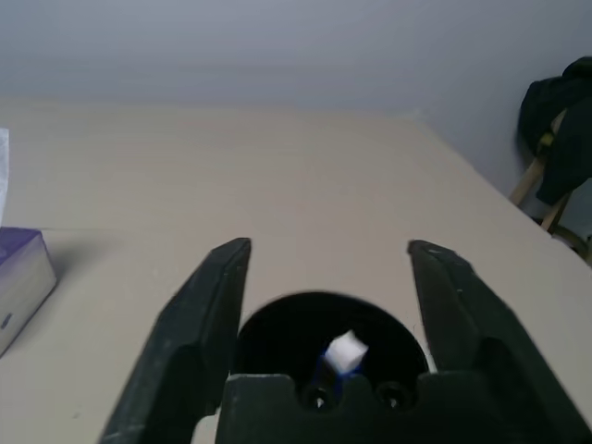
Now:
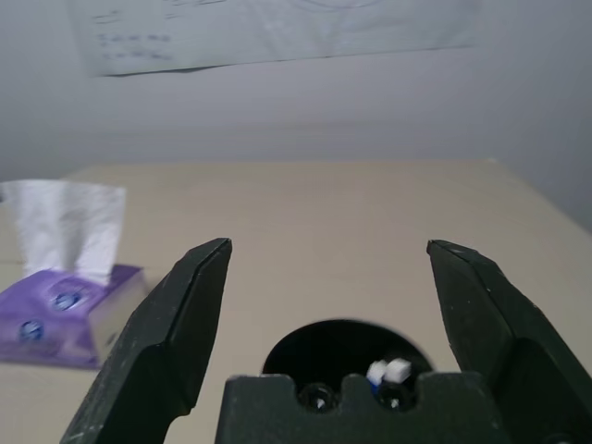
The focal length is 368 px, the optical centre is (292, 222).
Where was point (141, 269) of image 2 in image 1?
[40, 232]
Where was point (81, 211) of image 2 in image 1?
out of view
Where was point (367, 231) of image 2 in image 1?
[300, 184]
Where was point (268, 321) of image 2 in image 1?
hidden
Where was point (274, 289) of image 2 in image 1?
[206, 249]
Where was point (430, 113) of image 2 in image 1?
[355, 62]
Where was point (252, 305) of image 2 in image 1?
[183, 269]
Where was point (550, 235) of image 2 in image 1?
[469, 188]
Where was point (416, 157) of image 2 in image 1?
[339, 108]
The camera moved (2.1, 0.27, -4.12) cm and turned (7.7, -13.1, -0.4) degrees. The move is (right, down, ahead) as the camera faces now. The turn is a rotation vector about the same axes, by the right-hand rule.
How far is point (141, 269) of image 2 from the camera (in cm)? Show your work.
In image 1: (40, 232)
Lens distortion: small
With the camera's turn undone = (40, 232) rotated by (-7.7, 13.1, 0.4) degrees = (146, 277)
Parallax in y = 277 - 269 = 8 px, too small to triangulate
Depth ≈ 41.4 cm
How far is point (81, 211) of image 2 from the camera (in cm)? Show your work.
In image 1: out of view, so can't triangulate
Depth ≈ 36.3 cm
